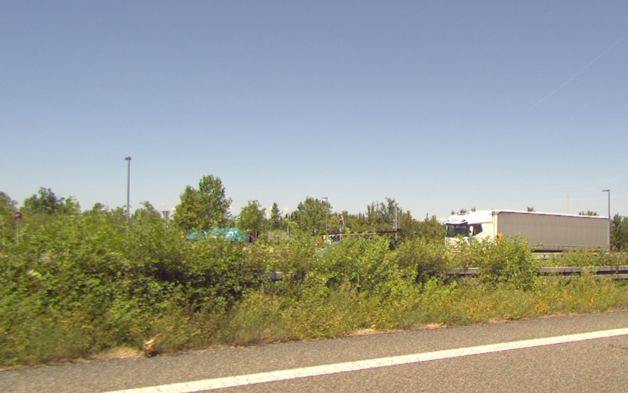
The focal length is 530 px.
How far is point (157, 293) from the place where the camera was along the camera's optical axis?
7048 mm

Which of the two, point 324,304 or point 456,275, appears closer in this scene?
point 324,304

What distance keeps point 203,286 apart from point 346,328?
206 cm

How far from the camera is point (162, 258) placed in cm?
727

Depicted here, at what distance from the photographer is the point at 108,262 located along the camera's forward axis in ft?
23.5

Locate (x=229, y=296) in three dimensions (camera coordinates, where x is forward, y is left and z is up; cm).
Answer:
(763, 119, -138)

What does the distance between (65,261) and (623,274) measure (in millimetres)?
11867

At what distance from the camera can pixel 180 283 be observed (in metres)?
7.35

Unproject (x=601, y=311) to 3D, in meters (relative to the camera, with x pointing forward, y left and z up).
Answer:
(8.96, -5.14, -1.97)

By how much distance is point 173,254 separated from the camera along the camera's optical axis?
289 inches

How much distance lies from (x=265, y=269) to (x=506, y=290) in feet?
14.2

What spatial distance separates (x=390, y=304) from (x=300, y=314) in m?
1.54

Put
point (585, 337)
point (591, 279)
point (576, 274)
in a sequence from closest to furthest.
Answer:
point (585, 337), point (576, 274), point (591, 279)

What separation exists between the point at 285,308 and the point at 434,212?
5540cm

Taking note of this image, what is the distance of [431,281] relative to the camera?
910 cm

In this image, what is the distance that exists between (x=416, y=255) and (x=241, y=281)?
3.19 metres

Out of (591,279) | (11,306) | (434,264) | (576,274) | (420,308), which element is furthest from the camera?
(591,279)

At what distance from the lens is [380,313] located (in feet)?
25.4

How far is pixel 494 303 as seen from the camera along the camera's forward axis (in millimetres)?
8720

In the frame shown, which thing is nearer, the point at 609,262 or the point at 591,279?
the point at 591,279

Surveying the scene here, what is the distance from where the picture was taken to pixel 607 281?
11.5 metres

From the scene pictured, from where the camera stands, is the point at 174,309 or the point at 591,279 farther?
the point at 591,279

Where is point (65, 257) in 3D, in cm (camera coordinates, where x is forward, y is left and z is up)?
(700, 311, -75)
